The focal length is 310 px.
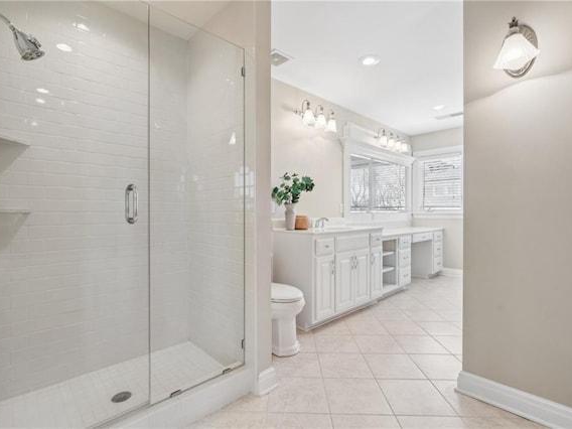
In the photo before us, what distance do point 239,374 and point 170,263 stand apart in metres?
0.99

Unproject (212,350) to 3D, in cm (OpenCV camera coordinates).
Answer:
(-51, 94, 213)

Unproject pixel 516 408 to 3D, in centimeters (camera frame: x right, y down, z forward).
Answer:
(120, 101, 166)

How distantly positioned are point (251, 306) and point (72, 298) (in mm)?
1144

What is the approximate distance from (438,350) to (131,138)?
279 centimetres

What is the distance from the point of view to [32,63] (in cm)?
173

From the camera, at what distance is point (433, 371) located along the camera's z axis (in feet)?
6.98

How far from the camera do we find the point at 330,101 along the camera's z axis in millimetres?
3917

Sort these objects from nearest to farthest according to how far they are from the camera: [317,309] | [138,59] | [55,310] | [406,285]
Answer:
[55,310]
[138,59]
[317,309]
[406,285]

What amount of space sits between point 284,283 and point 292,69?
2098 millimetres

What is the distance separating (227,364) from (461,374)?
1406 mm

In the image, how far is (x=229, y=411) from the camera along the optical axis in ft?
5.47

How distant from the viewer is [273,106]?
320cm

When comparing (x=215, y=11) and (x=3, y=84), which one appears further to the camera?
(x=215, y=11)

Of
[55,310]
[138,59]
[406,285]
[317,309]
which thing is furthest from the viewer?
[406,285]

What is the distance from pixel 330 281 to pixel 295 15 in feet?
7.22

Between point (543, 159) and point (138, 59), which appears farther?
point (138, 59)

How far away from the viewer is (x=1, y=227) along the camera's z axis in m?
1.65

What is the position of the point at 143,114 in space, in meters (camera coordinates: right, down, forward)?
(-1.05, -0.73, 2.24)

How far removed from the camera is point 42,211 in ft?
5.93

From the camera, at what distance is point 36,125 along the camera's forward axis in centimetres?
177

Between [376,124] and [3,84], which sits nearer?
[3,84]

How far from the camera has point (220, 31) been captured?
2.15 meters
